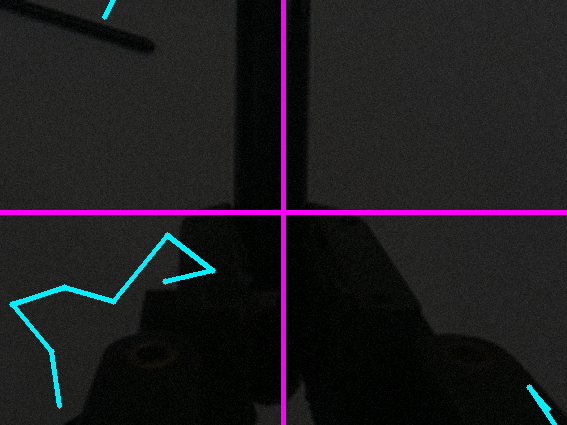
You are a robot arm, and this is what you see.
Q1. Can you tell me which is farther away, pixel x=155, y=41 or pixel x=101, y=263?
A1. pixel x=155, y=41

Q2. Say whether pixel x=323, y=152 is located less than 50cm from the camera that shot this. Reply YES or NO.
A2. YES

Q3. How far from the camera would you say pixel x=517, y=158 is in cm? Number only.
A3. 26.9

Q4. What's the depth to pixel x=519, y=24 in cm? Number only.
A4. 32.2

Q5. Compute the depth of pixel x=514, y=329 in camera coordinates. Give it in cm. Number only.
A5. 22.2

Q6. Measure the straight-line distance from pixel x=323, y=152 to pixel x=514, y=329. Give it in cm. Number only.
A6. 9.6

